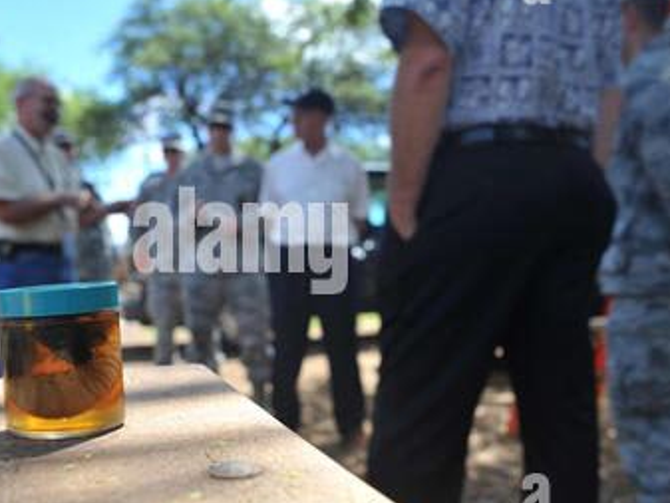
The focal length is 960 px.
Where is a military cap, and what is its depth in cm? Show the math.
Pixel: (315, 102)
Opposite edges: (287, 100), (335, 104)
Span in the image = √((335 - 287)² + (104 - 100)²) = 48 px
Physical span ≈ 18.6 cm
Depth = focal length · physical span / span in the image = 960 · 18.6 / 48 = 372.0 cm
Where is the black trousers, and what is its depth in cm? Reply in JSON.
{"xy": [484, 303], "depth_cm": 184.4}
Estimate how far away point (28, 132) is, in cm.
333.6
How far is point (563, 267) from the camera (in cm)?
186.3
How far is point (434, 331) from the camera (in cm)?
185.5
